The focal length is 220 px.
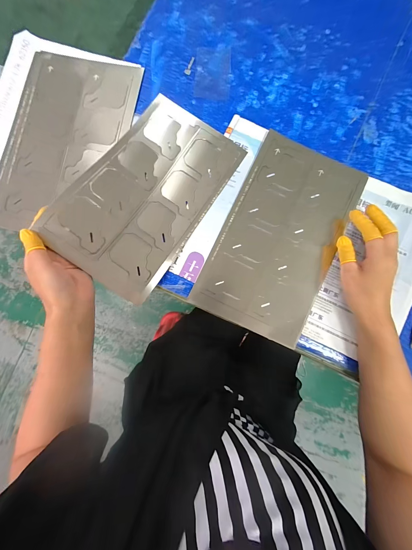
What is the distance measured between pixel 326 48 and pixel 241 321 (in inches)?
18.43

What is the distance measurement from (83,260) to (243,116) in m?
0.334

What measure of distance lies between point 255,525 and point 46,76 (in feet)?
2.072

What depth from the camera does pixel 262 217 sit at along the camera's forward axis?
0.354 m

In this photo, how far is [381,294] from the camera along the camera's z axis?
0.962ft

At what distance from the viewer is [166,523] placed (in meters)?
0.158

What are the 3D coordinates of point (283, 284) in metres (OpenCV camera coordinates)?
(0.121, 0.014, 0.347)

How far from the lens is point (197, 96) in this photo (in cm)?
36.8

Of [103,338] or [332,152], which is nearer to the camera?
[332,152]

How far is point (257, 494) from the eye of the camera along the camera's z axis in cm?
19.3

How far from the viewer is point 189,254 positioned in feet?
1.142

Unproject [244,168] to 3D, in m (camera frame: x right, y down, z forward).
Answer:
(0.061, -0.169, 0.358)

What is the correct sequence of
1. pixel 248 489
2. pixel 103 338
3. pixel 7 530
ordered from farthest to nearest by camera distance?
pixel 103 338, pixel 248 489, pixel 7 530

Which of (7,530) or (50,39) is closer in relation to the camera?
(7,530)

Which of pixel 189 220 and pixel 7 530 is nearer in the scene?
pixel 7 530

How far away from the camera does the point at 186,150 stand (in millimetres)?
361

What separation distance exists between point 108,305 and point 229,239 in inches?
36.01

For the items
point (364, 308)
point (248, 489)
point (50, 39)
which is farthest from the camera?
point (50, 39)

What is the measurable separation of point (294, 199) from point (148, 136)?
0.254m

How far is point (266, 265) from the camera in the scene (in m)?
0.349

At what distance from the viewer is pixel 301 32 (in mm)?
372

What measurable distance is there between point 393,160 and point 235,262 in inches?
11.93

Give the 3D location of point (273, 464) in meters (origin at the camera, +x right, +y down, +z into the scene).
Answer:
(0.066, 0.186, 0.220)
